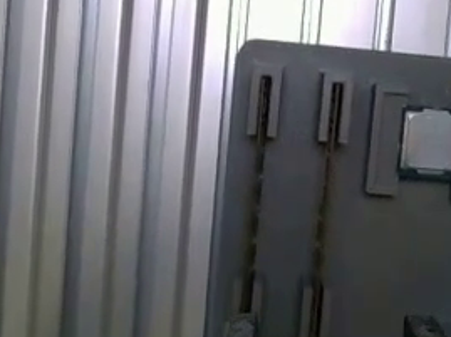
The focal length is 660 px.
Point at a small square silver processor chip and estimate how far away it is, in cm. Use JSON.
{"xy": [430, 143], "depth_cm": 34.1}
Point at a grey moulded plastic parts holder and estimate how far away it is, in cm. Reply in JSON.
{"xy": [418, 255], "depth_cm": 35.6}
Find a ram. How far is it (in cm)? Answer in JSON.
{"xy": [327, 207], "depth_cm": 35.2}
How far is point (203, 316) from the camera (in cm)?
36.2
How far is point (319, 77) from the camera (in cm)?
34.8
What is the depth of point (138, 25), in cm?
35.3
